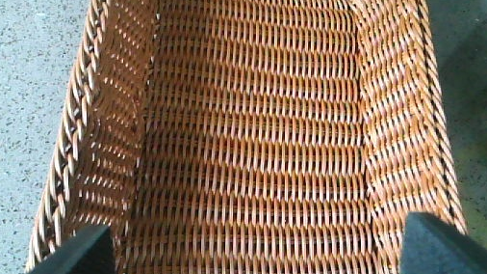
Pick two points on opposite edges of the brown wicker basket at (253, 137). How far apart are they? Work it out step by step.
True size ~ 24.0 cm
Edges: (56, 149), (448, 149)
Apparent size = 448 - 56 = 392 px
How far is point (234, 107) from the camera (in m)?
0.36
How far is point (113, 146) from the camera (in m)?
0.31
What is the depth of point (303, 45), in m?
0.40
